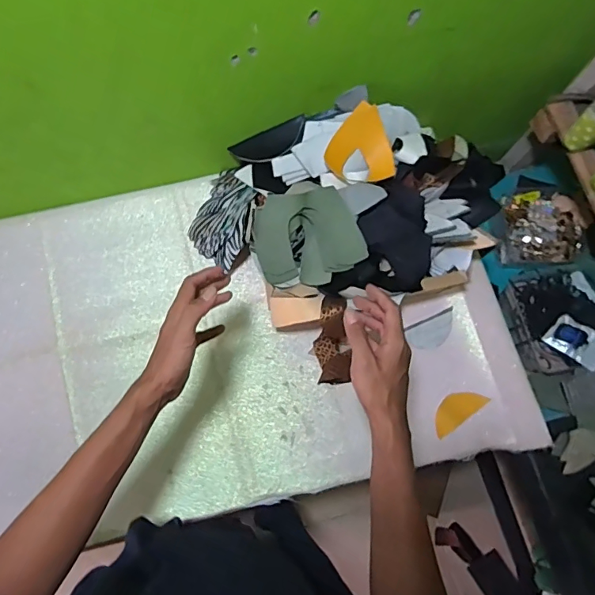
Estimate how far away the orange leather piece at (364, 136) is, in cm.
70.4
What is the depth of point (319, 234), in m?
0.669
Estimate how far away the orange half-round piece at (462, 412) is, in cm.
78.5
